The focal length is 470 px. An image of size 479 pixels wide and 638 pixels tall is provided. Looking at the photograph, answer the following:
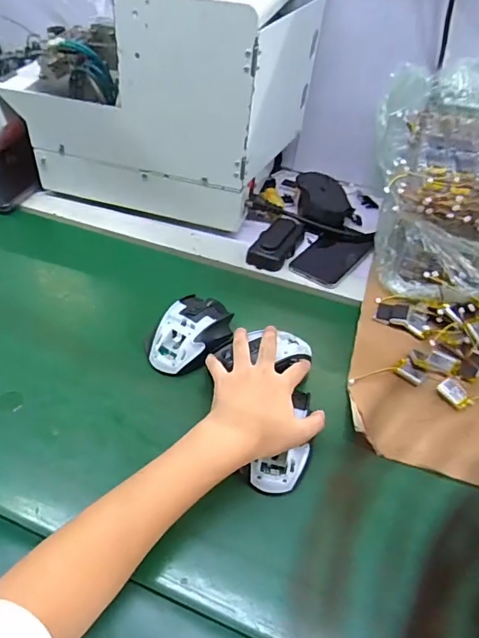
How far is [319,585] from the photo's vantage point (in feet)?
1.241

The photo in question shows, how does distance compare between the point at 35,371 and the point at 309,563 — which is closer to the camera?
the point at 309,563

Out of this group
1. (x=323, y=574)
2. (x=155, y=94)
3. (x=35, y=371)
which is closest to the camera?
(x=323, y=574)

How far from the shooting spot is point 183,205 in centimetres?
67.9

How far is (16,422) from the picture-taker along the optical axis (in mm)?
440

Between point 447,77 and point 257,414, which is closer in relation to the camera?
point 257,414

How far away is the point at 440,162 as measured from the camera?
560 mm

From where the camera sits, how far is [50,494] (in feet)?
1.268

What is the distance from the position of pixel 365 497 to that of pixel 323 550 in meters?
0.063

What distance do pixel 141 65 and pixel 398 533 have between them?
1.880 feet

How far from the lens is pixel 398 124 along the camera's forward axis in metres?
0.680

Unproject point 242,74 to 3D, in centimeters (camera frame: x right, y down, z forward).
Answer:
(0.1, -27.1, 55.6)

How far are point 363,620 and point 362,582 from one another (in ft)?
0.096

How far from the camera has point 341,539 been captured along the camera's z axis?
0.404 metres

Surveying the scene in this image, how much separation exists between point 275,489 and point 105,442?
0.165 metres

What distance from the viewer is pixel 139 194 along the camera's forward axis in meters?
0.692

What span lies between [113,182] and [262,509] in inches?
20.05

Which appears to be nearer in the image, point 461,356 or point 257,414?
point 257,414

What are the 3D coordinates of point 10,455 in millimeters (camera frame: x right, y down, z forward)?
(-215, 129, 413)

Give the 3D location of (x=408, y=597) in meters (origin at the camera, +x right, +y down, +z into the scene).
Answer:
(0.136, 0.226, 0.377)

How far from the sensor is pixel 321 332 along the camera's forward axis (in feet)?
1.917

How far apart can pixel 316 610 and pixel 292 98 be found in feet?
2.106

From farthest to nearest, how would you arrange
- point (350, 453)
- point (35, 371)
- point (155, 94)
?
point (155, 94) → point (35, 371) → point (350, 453)
